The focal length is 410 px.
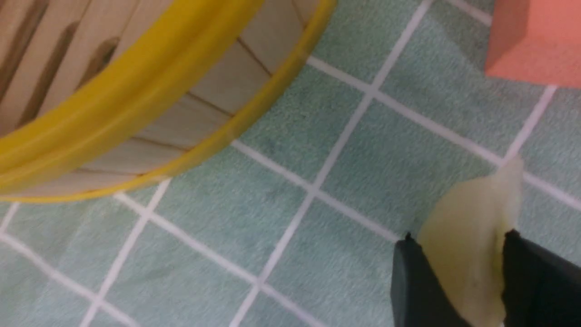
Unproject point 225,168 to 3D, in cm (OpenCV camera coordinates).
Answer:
(-2.7, -0.1, 15.3)

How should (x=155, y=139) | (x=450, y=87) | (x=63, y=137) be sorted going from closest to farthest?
(x=63, y=137) < (x=155, y=139) < (x=450, y=87)

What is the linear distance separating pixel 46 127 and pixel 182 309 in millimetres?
89

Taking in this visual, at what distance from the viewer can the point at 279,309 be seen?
14.8 cm

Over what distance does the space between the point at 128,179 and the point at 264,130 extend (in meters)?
0.049

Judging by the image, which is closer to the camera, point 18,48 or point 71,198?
point 18,48

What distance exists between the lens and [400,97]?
5.67 inches

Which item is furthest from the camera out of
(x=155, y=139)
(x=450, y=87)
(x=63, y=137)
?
(x=450, y=87)

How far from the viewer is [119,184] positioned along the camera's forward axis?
0.140 meters

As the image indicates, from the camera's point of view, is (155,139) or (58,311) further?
(58,311)

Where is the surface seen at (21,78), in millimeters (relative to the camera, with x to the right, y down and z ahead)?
(-84, -28, 126)

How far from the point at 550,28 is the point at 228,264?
0.402 feet

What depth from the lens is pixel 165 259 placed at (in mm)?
155

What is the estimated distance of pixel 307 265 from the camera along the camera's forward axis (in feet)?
0.480

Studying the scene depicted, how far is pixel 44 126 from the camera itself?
8.9 cm

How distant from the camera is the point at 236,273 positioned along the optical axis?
0.150 metres

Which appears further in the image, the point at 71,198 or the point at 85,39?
the point at 71,198

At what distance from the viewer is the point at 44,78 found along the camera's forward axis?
12.6 centimetres

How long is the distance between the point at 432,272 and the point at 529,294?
21 millimetres

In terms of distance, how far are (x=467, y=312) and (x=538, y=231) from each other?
0.125ft

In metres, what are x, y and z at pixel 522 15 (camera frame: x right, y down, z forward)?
(0.058, -0.041, 0.108)

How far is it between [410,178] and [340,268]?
0.040 metres

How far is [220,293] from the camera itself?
15.1 cm
